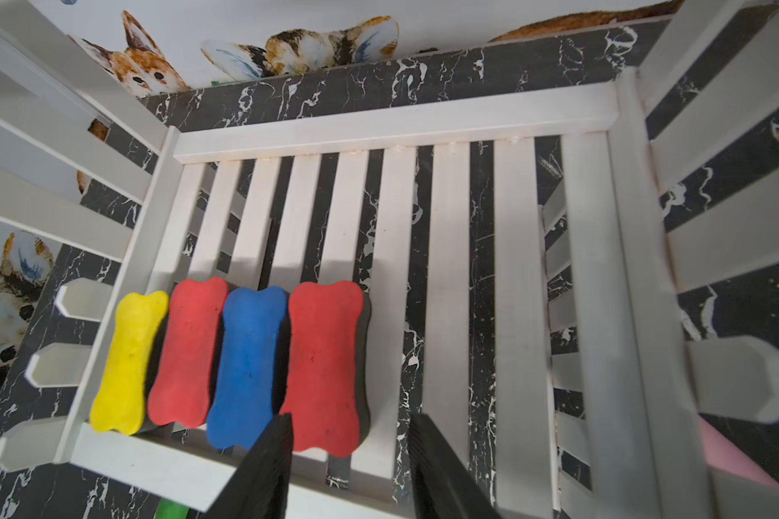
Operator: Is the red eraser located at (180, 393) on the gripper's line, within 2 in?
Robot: No.
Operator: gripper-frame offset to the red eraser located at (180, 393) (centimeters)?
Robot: 9.1 cm left, 3.2 cm down, 4.1 cm forward.
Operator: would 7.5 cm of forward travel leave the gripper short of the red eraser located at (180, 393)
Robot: No.
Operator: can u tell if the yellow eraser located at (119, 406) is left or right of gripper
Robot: Left.
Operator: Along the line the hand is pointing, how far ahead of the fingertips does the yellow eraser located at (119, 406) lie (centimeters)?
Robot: Approx. 4.4 cm.
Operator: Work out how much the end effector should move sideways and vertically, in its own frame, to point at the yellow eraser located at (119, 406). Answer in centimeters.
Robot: 12.8 cm left, 4.4 cm down.
